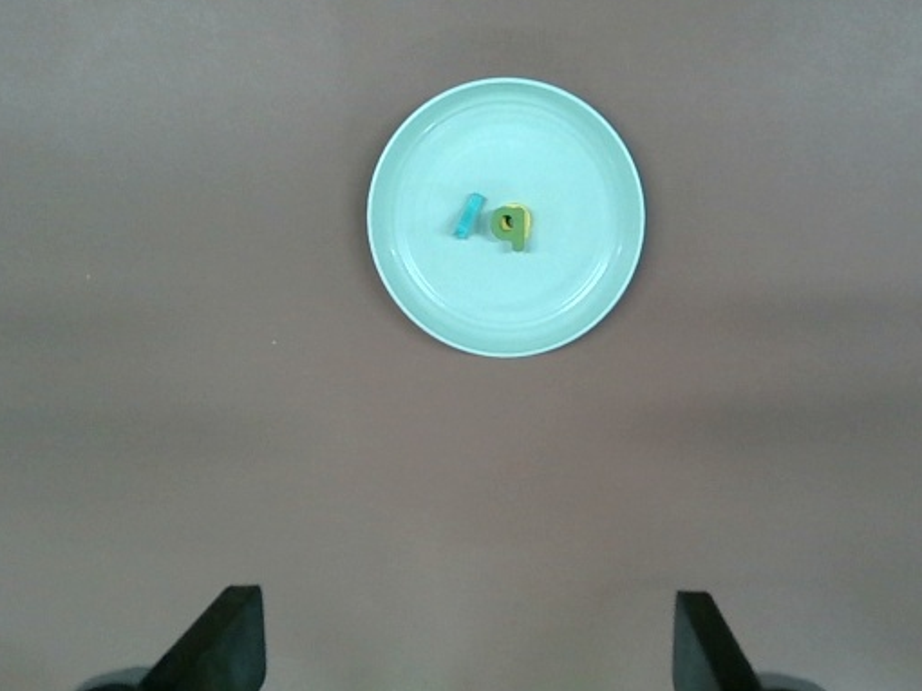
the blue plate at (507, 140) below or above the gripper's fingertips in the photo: above
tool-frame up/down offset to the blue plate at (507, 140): up: 17cm
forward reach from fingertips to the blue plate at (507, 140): 36cm
